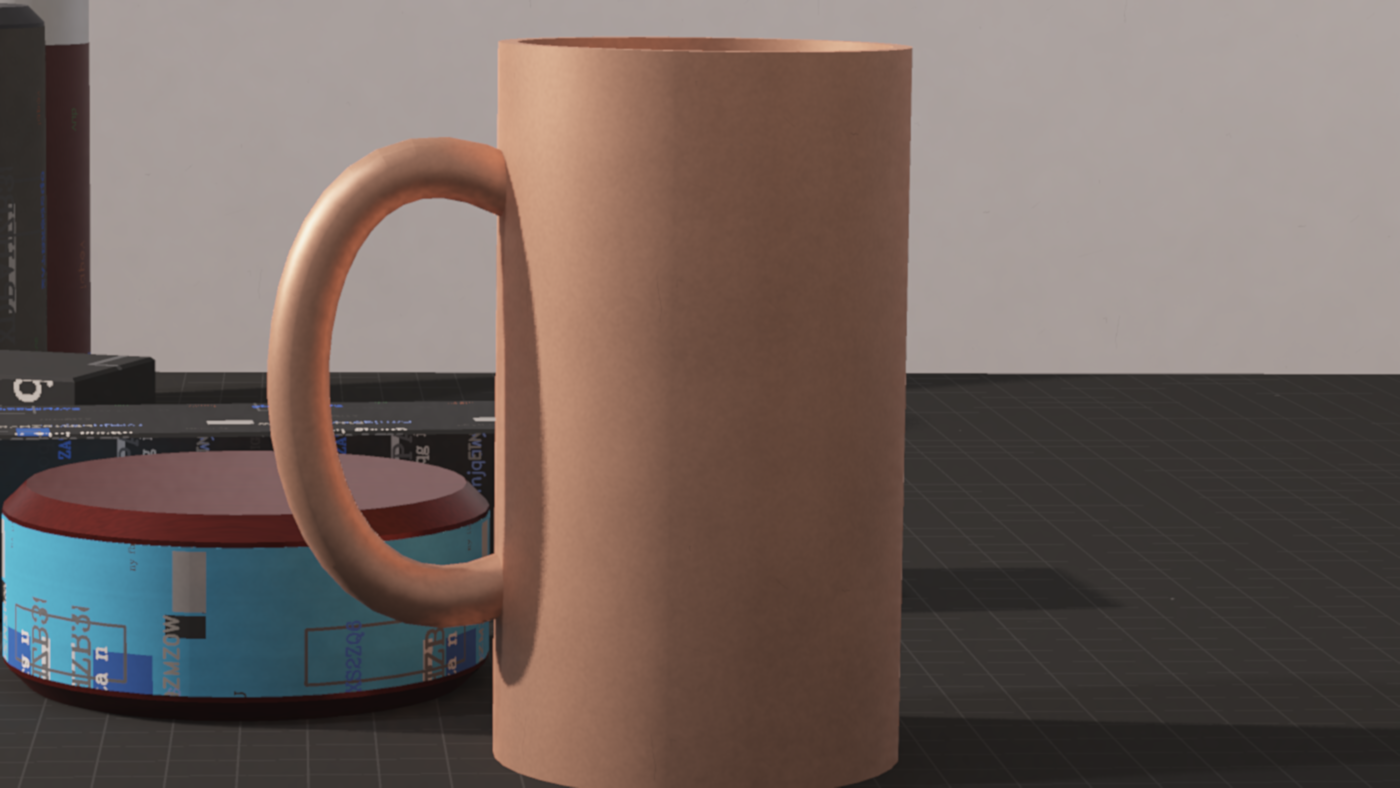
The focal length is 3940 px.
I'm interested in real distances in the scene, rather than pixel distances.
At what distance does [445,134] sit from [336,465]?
2681 mm

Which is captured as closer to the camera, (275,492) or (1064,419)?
(275,492)

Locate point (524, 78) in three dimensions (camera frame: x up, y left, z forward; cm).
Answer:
(4.9, 2.7, 60.9)

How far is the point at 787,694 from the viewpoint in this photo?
0.609 metres

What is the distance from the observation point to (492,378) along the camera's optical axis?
3.741 feet

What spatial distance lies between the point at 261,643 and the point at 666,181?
0.115 meters

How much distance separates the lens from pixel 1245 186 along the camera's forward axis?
302.7 centimetres

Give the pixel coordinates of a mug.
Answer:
(659, 406)

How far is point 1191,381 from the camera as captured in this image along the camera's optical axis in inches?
45.54

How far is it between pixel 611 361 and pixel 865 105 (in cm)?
5.6

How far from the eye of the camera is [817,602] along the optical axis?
2.000 feet

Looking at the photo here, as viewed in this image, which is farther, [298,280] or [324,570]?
[324,570]

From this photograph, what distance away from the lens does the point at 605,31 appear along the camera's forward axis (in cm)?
322.0

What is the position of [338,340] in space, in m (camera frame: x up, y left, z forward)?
(0.045, 0.307, 3.347)

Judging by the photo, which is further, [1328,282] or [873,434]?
[1328,282]

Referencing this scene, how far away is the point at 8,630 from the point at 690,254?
15.7cm

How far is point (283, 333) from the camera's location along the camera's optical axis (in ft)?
2.017

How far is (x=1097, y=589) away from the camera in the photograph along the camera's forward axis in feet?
2.622
